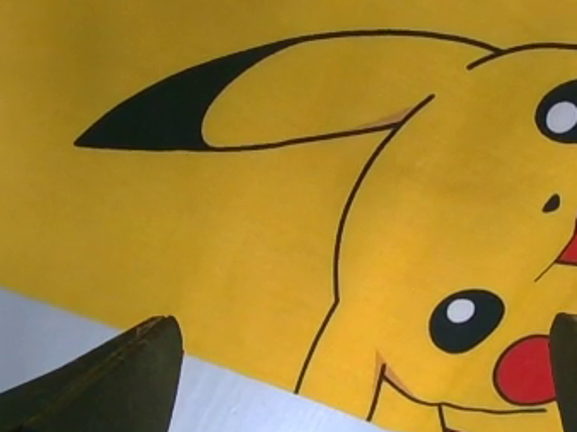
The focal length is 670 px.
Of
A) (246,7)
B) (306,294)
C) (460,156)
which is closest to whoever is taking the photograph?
(246,7)

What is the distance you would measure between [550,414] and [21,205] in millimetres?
221

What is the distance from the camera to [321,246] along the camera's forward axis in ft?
0.769

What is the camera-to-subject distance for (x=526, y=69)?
0.211 meters

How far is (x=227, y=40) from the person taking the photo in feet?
0.672

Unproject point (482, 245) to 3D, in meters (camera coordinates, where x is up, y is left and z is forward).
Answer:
(-0.011, -0.070, 0.236)

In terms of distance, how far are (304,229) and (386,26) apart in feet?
0.238

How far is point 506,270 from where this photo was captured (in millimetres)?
241

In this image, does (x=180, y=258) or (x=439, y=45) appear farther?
(x=180, y=258)

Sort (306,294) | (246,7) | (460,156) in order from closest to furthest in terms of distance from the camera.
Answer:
(246,7) < (460,156) < (306,294)

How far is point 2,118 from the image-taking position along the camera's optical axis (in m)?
0.213

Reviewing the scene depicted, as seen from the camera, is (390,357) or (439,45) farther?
(390,357)

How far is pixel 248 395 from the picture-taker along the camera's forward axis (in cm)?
26.1

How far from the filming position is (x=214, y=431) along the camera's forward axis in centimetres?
26.9

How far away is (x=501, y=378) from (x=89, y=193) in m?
0.171

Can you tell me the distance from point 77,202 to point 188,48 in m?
0.063

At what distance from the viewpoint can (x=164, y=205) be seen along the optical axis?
226 mm

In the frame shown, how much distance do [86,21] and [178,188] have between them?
0.186ft

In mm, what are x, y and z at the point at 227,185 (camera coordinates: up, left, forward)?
(10, 19, 224)

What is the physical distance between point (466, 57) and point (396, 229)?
63 mm

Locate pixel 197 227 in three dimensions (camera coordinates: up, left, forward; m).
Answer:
(-0.004, 0.030, 0.230)

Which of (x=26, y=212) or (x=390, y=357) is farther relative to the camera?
(x=390, y=357)

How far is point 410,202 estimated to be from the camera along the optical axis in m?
0.228
